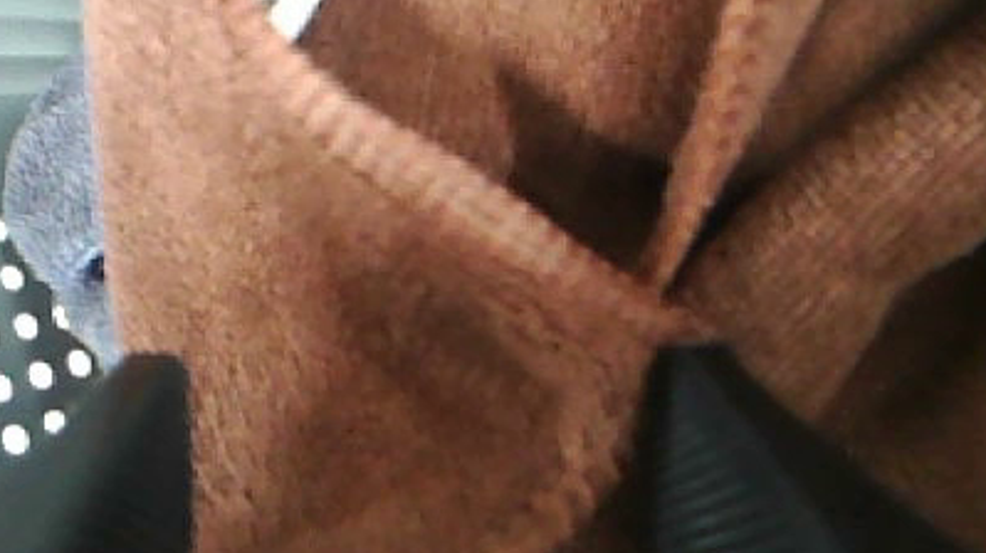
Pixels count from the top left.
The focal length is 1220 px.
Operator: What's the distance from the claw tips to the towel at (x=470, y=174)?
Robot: I'd put it at 0.028 meters.
